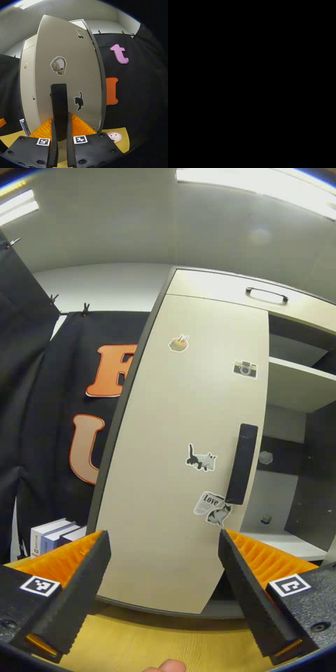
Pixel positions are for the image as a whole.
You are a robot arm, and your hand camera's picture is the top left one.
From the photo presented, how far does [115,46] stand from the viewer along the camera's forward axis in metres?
0.532

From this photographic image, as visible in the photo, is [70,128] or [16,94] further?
[16,94]

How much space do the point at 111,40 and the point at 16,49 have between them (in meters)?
2.175

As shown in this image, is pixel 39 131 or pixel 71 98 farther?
pixel 71 98

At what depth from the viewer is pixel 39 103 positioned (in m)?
0.105

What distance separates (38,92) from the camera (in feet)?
0.344

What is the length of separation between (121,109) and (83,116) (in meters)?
0.479

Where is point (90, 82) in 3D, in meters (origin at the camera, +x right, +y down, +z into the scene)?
(0.018, -0.004, 0.193)

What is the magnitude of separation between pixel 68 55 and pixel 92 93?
12.1 centimetres

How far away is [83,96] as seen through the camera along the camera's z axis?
174mm

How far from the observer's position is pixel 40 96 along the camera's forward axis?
0.107 metres

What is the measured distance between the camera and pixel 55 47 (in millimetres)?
138

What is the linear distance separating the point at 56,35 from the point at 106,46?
0.532 meters

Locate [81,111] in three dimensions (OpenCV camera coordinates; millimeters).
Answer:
(-3, 73, 166)

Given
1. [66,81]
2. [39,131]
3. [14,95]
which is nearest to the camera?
[39,131]

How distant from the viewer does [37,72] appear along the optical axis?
0.351 ft

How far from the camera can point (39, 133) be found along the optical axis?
0.211ft
